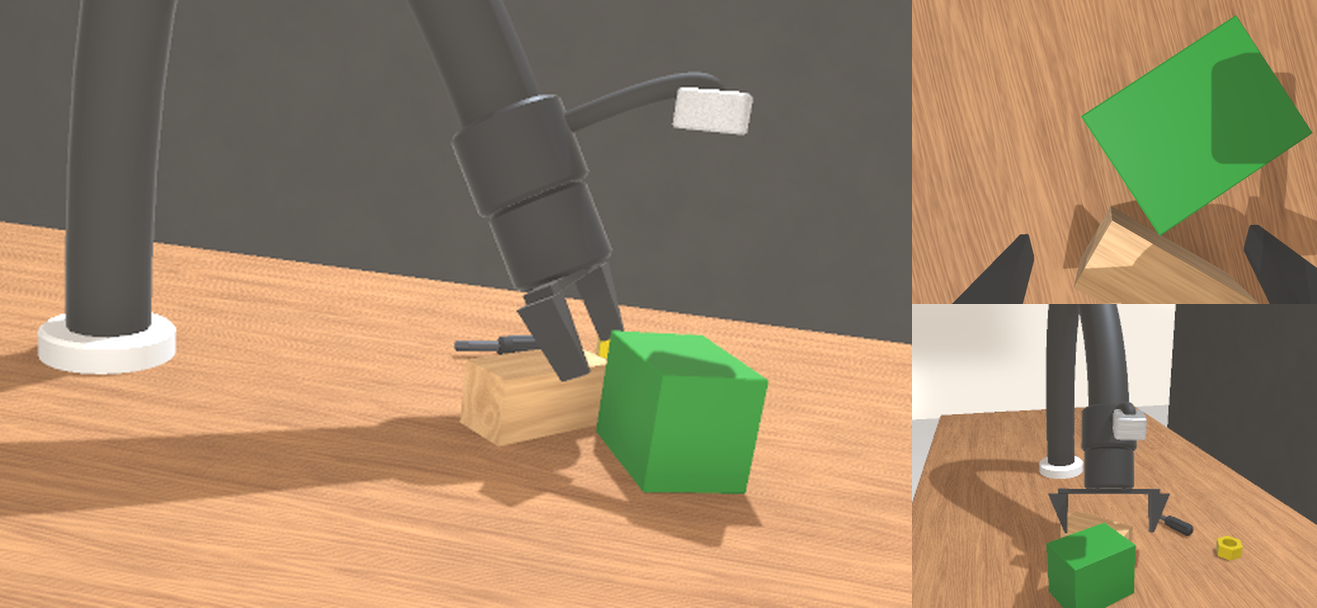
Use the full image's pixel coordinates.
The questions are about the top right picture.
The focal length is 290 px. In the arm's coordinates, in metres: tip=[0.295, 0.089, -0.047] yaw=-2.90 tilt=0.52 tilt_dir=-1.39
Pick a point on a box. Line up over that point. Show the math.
Box: pixel (1196, 125)
Going straight down, the gripper lands at: (1137, 237)
Offset right in the picture ≈ 0.025 m
Offset up in the picture ≈ 0.056 m
Picture right, in the arm's axes = (cos(yaw), sin(yaw)) = (cos(-2.90), sin(-2.90)) = (-0.971, -0.239)
Picture up, in the arm's axes = (-sin(yaw), cos(yaw)) = (0.239, -0.971)
Move = offset right × picture right + offset up × picture up = 0.025 × (-0.971, -0.239) + 0.056 × (0.239, -0.971) = (-0.011, -0.060) m
Goal = tip + move = (0.295, 0.089) + (-0.011, -0.060) = (0.284, 0.029) m
Distance to move = √((-0.011)² + (-0.060)²) = 0.061 m
Already lined up (within 0.02 m)? 0.061 ≥ 0.02, so no
